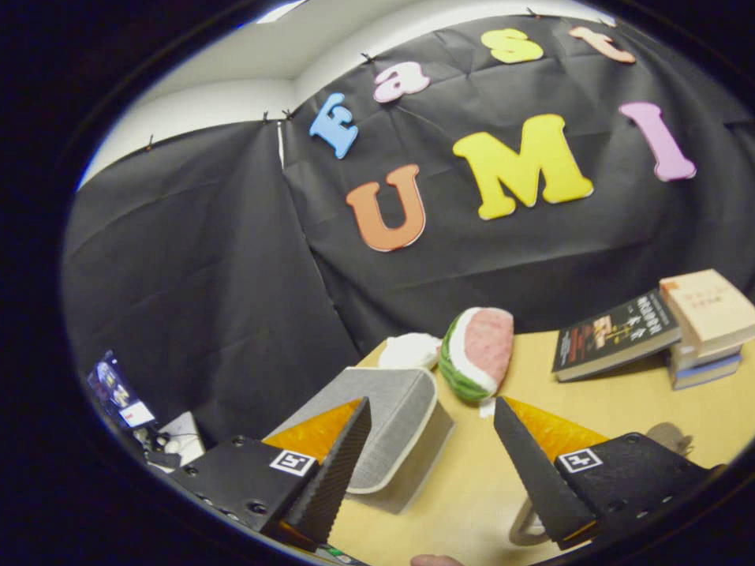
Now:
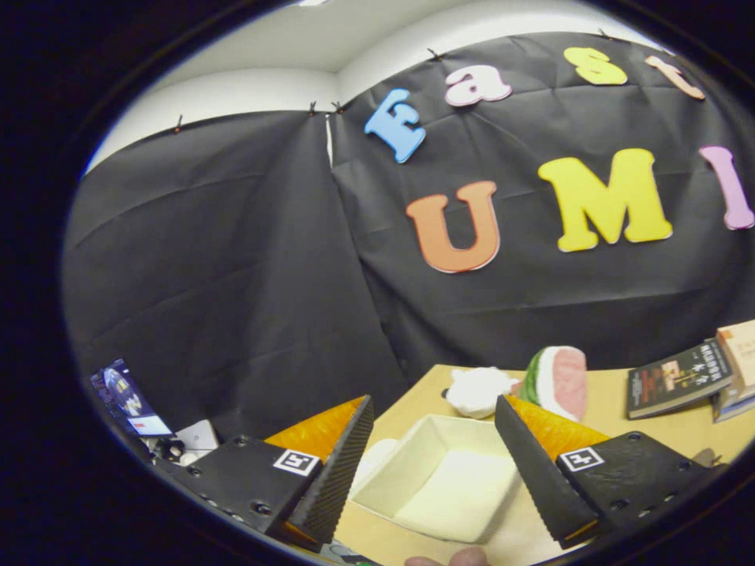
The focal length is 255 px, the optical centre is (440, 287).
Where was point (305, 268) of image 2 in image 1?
[263, 260]
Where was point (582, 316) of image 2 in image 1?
[512, 280]
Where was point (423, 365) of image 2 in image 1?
[375, 343]
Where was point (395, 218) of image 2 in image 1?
[338, 207]
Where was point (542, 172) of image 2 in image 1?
[456, 149]
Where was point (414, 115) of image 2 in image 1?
[348, 115]
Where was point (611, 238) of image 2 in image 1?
[529, 201]
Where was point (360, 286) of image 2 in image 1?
[313, 273]
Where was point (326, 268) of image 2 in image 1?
[281, 259]
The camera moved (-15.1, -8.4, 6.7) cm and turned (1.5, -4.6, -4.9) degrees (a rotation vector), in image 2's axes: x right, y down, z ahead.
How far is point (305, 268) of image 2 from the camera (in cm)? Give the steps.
Match in image 1: (263, 260)
Lens distortion: too large to triangulate
Depth by eye ≈ 89.4 cm
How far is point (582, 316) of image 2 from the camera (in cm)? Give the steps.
Match in image 1: (512, 280)
Lens distortion: too large to triangulate
Depth by eye ≈ 69.5 cm
